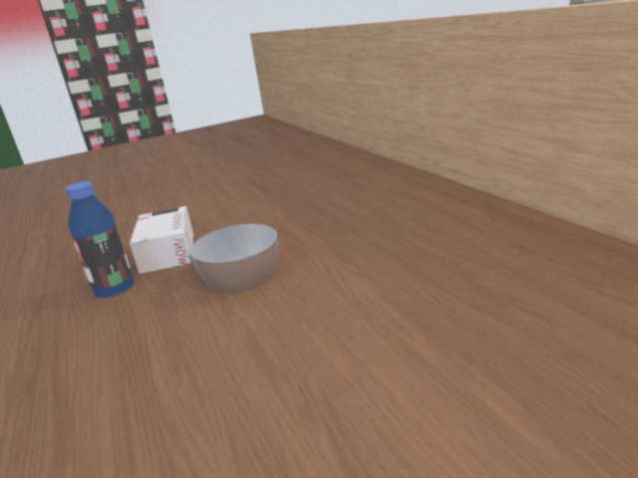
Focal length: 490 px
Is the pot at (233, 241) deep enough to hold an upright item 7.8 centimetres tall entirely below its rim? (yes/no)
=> No.
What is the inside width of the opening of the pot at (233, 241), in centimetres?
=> 11.0
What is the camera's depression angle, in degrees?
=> 25
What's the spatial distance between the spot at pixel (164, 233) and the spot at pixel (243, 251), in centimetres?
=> 11.4
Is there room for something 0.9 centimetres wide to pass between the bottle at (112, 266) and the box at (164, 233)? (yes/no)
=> Yes.
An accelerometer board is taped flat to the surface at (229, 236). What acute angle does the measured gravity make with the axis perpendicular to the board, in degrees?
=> 85
